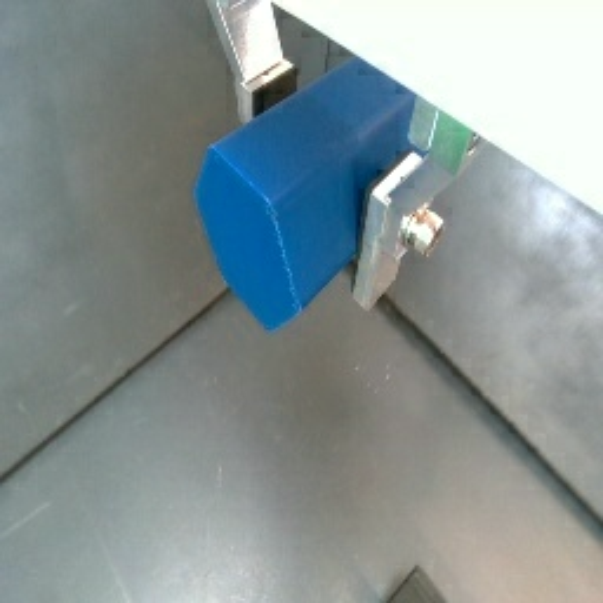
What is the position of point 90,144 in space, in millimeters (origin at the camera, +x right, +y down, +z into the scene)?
(-139, -82, 249)

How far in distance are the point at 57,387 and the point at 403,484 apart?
246 mm

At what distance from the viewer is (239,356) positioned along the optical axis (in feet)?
0.968

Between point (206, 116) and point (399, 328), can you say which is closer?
point (206, 116)

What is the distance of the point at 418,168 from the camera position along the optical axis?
11.3 centimetres

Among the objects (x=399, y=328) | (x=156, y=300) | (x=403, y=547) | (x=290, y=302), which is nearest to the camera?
(x=290, y=302)

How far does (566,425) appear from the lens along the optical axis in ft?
0.841

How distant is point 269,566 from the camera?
23.2 cm

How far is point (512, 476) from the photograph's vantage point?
26.5 cm

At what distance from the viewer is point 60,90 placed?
238mm

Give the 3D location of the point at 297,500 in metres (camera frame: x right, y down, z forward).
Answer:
(0.002, 0.100, 0.250)

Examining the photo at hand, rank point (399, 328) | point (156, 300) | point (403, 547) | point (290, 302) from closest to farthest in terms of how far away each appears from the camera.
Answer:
point (290, 302), point (403, 547), point (156, 300), point (399, 328)

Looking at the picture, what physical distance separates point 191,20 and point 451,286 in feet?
0.832

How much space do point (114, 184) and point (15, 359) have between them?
107 mm

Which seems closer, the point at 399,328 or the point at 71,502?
the point at 71,502

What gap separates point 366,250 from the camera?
0.401 feet

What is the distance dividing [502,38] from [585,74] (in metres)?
0.013

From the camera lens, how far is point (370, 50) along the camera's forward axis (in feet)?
0.265

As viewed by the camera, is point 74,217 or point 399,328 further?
point 399,328

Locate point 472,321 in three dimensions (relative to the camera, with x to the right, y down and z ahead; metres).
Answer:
(0.139, 0.010, 0.286)

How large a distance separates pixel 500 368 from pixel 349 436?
0.121 meters

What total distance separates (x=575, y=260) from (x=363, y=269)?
0.217 m

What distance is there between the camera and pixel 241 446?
0.264 meters
